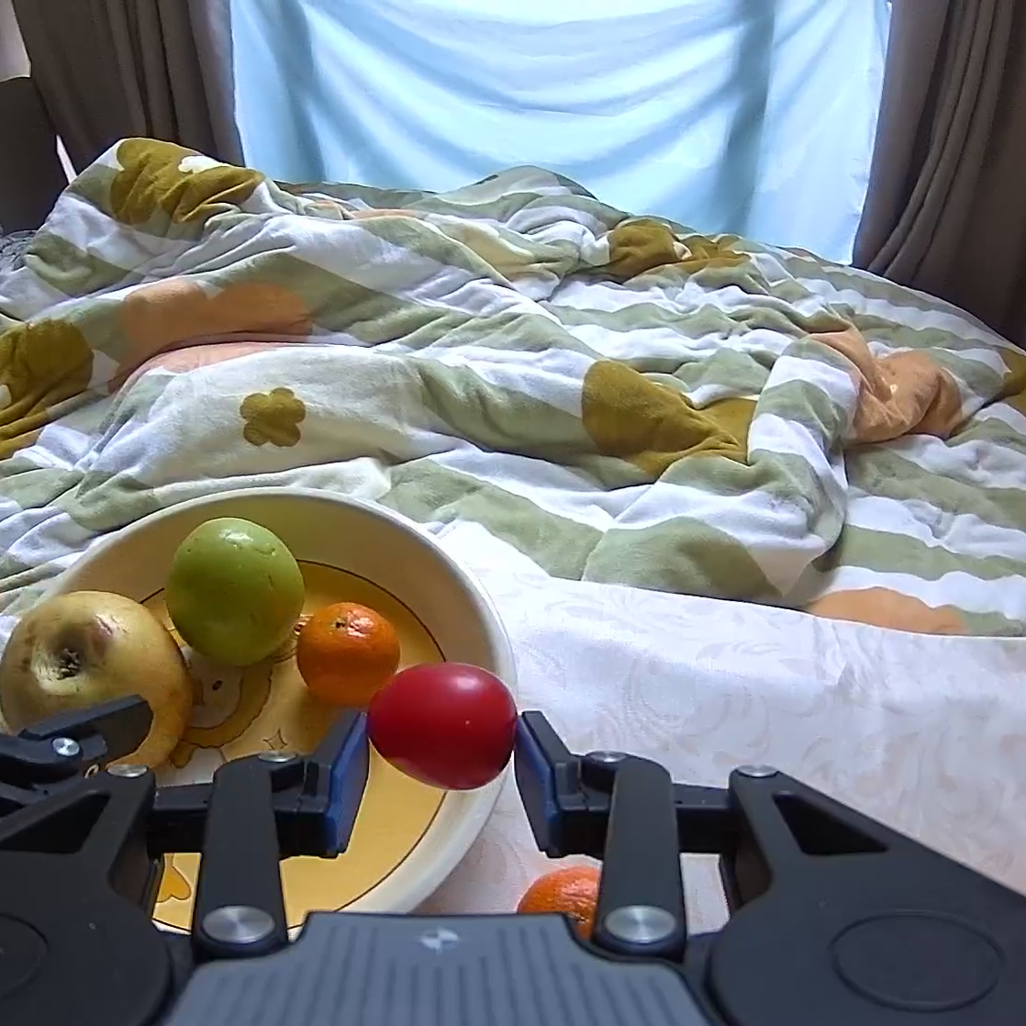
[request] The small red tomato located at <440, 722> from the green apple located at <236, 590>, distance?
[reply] Roughly 122 millimeters
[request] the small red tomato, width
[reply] Roughly 30 millimeters
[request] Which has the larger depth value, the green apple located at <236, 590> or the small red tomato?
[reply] The green apple
